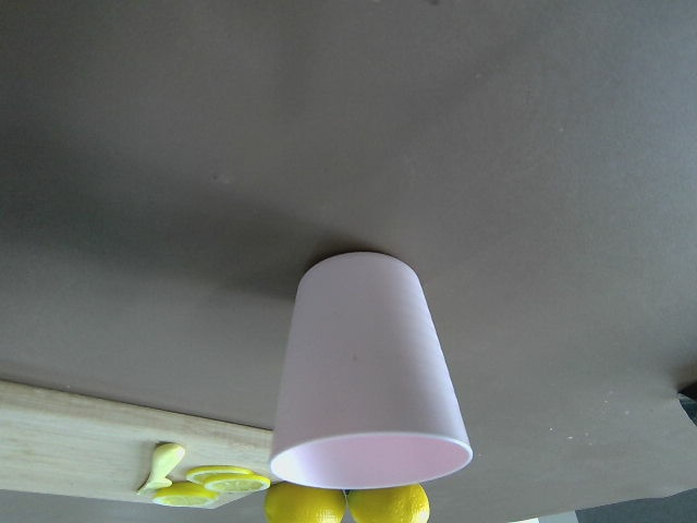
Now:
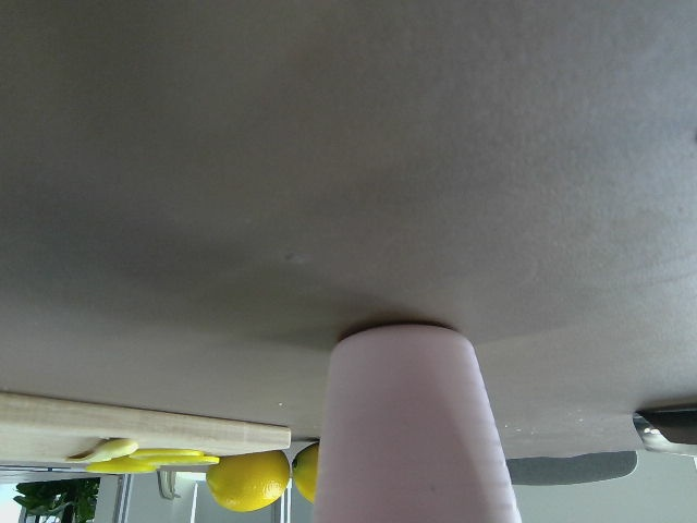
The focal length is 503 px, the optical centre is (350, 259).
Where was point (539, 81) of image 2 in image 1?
out of view
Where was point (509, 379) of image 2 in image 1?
[498, 338]
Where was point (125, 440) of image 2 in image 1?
[172, 444]
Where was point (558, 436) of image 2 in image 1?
[626, 450]
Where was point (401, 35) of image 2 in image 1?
out of view
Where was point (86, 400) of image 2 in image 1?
[135, 401]
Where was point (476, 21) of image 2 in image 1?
out of view
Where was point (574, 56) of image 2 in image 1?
out of view
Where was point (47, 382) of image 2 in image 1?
[96, 374]
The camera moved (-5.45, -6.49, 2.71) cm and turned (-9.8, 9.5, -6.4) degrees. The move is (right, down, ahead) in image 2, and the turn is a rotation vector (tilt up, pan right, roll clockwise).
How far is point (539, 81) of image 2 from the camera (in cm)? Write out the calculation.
Match in image 1: out of view, so can't triangulate
Estimated depth ~ 8.0 cm
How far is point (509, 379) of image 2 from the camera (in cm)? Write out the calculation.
Match in image 1: (498, 338)
Lens distortion: small
With the camera's turn undone = (498, 338) rotated by (9.8, -9.5, 6.4) degrees = (405, 261)
Parallax in y = 261 - 379 = -118 px
Pixels from centre = 261 - 259 = 2 px
Depth = (focal length * move down - pixels from centre * move ahead) / parallax = (503 * (-6.49) - 2 * 2.71) / (-118) = (-3264.47 - 5.42) / (-118) = -3269.89 / (-118) = 27.7 cm
